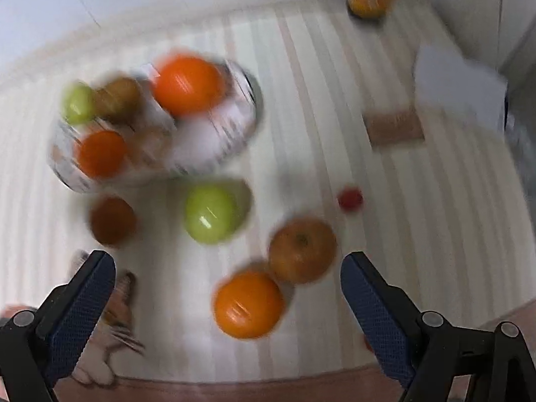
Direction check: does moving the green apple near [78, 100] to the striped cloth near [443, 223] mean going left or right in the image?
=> Right
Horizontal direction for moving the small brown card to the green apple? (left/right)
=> Left
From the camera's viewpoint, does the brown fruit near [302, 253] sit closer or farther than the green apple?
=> Closer
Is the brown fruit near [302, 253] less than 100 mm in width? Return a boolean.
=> True
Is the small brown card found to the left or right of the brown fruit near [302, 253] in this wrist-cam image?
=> Right
